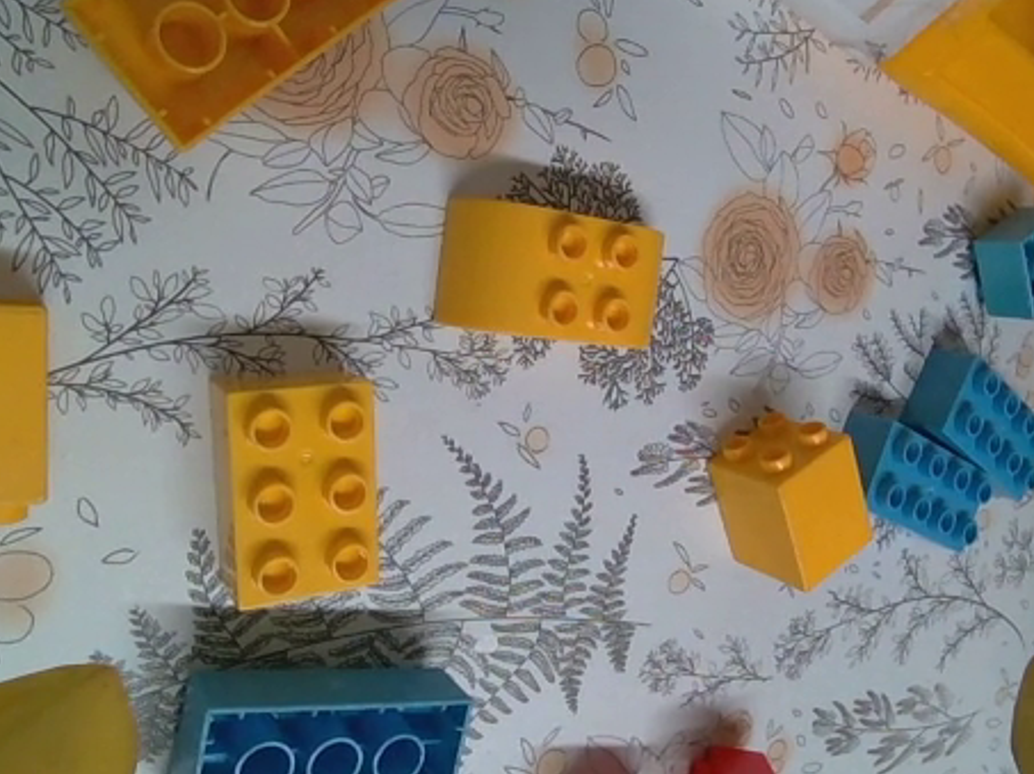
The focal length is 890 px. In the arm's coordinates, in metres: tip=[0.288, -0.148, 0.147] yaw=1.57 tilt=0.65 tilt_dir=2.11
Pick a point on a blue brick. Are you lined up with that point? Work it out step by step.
Blue brick: pixel (320, 756)
Where the gripper would land if lowered vertically: (276, 481)
Gap right in the picture ≈ 0.008 m
Gap up in the picture ≈ -0.070 m
Picture right, in the arm's axes = (cos(yaw), sin(yaw)) = (cos(1.57), sin(1.57)) = (0.001, 1.000)
Picture up, in the arm's axes = (-sin(yaw), cos(yaw)) = (-1.000, 0.001)
Move = gap right * picture right + gap up * picture up = 0.008 * (0.001, 1.000) + (-0.070) * (-1.000, 0.001) = (0.070, 0.008) m
New position = tip + move = (0.288, -0.148) + (0.070, 0.008) = (0.358, -0.140) m
Distance to move = sqrt(0.070^2 + 0.008^2) = 0.070 m
Lined up (within 0.02 m)? 0.070 >= 0.02, so no
